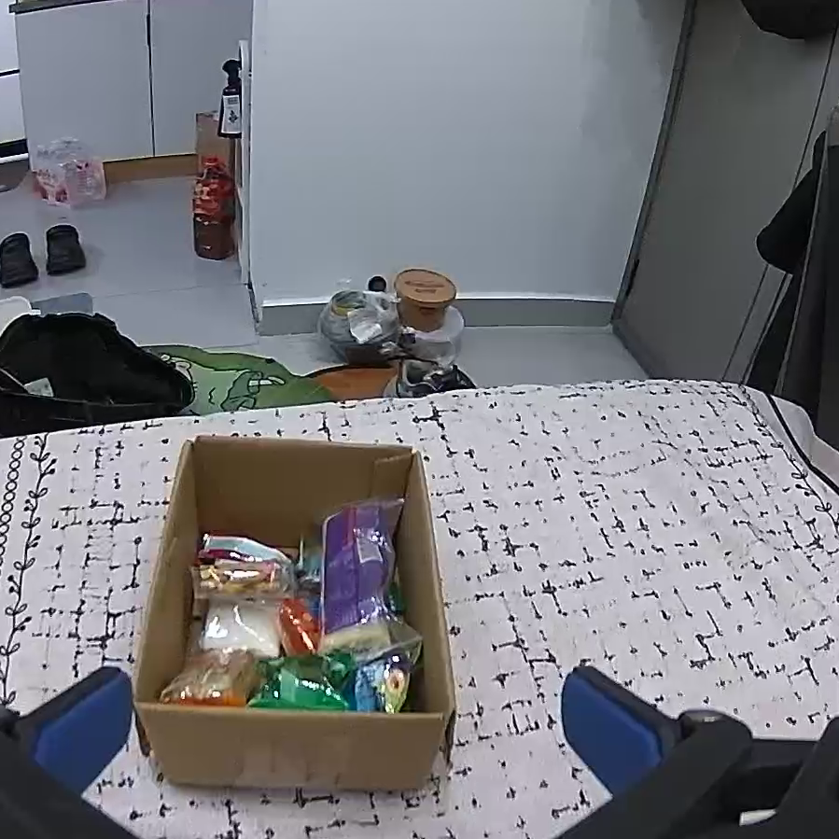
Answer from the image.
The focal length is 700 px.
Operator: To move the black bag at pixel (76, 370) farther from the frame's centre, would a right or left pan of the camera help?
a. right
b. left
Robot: a.
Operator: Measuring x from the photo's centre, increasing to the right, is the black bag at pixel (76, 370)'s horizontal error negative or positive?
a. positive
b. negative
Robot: b.
